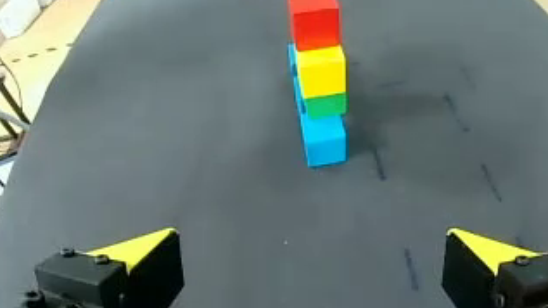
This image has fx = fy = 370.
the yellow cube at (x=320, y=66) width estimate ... 2.9 cm
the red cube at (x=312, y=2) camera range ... 22.6 cm
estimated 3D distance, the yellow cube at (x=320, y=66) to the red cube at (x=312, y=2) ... 4.2 cm
